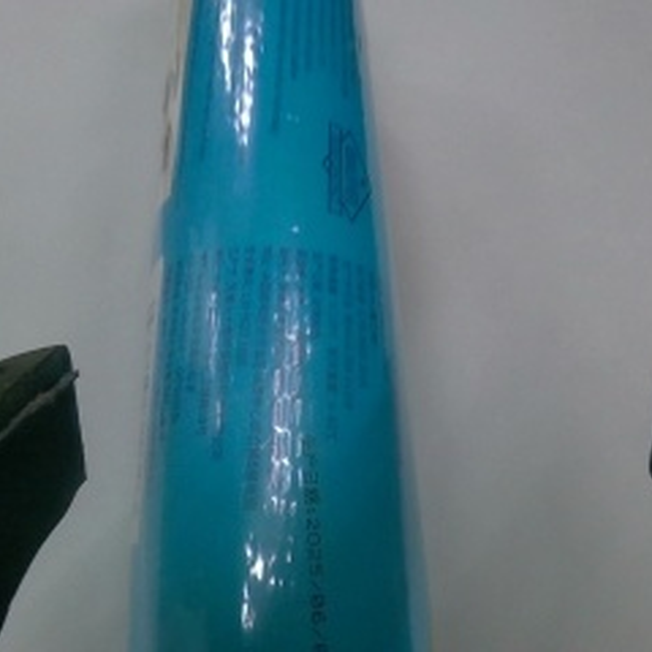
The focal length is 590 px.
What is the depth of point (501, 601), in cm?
15.1
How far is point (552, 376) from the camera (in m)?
0.179
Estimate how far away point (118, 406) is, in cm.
15.5
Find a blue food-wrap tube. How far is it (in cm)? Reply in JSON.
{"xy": [281, 571], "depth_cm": 9.3}
